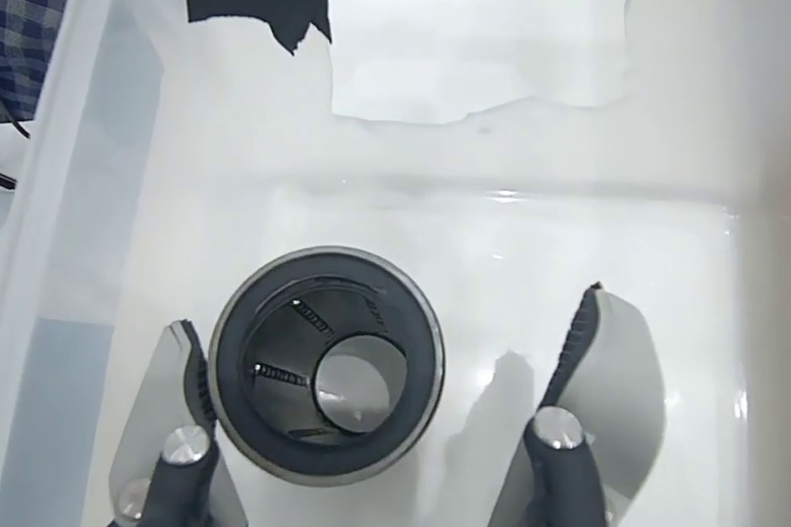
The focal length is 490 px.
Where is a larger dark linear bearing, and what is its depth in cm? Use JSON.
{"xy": [330, 313], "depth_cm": 12.6}
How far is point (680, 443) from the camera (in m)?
0.158
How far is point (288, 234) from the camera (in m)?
0.186
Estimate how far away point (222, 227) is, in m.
0.182
